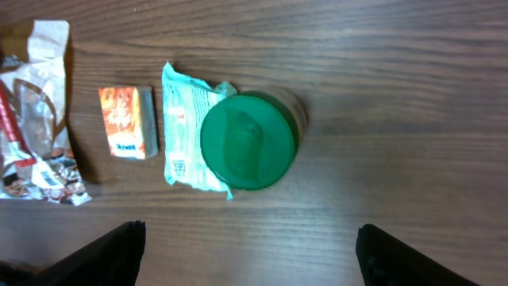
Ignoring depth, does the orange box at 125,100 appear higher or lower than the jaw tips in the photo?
higher
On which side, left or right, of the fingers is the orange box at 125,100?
left
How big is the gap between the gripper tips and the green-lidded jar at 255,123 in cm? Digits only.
8
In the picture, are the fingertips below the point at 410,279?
no
